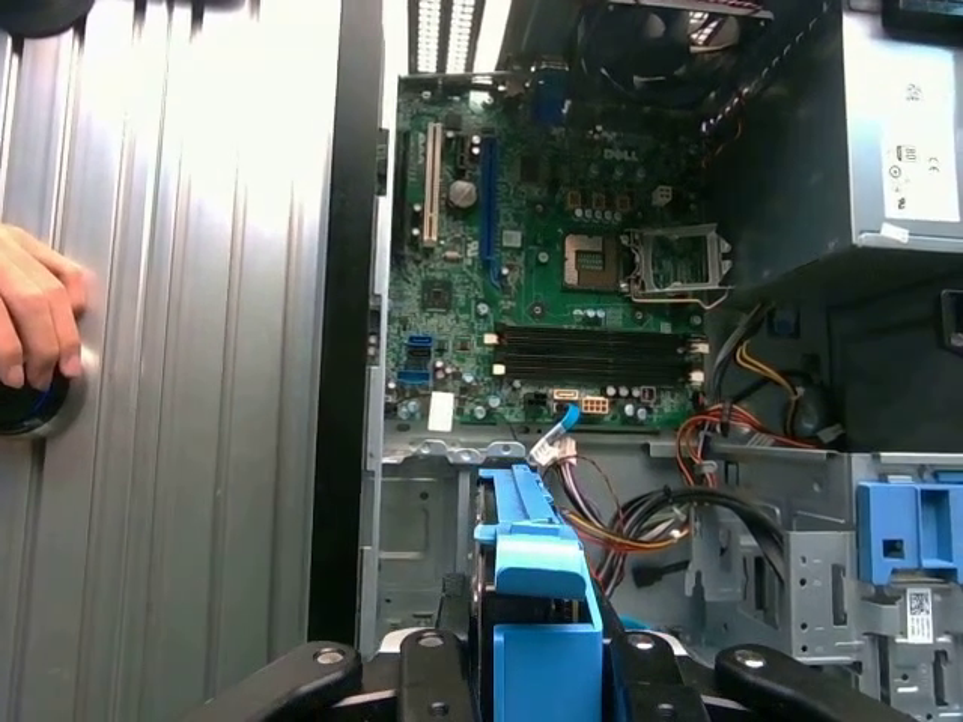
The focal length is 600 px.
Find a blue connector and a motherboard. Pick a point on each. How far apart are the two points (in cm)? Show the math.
Blue connector: at (908, 522), depth ≈ 27.5 cm
Motherboard: at (557, 251), depth ≈ 42.7 cm
Difference in the image plane ≈ 21.3 cm
Depth difference = 42.7 - 27.5 = 15.2 cm
Straight-line distance = √(difference in the image plane² + depth difference²) = √(21.3² + 15.2²) = 26.2 cm
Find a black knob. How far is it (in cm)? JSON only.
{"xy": [27, 409], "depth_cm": 36.5}
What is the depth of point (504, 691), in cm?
11.5
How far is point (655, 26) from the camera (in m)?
0.32
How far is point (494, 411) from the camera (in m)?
0.41
